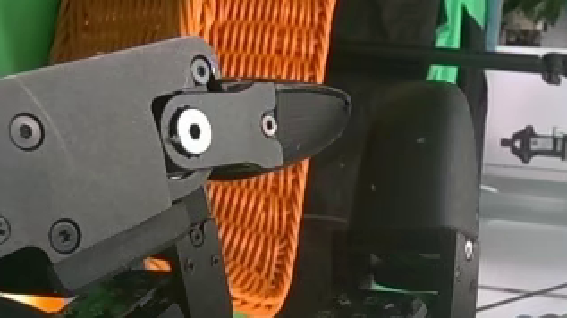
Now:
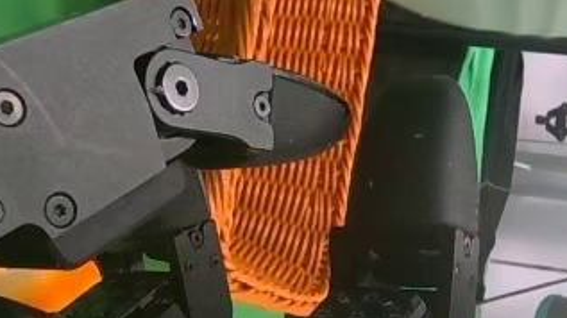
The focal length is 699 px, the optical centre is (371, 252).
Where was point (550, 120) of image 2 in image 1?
[514, 143]
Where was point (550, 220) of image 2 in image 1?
[517, 243]
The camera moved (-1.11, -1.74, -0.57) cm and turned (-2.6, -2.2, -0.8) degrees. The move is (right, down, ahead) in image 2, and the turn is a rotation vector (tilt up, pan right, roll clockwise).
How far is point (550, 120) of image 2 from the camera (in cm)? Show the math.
Match in image 1: (514, 143)
Lens distortion: small
Corrected for the turn = (514, 143) rotated by (2.6, 2.2, 0.8) degrees = (545, 111)
Parallax in y = 111 − 120 = -9 px, too small to triangulate
Depth ≈ 155.9 cm
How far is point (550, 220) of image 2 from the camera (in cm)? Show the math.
Match in image 1: (517, 243)
Lens distortion: small
Corrected for the turn = (517, 243) rotated by (2.6, 2.2, 0.8) degrees = (546, 213)
Parallax in y = 213 − 220 = -7 px, too small to triangulate
Depth ≈ 193.3 cm
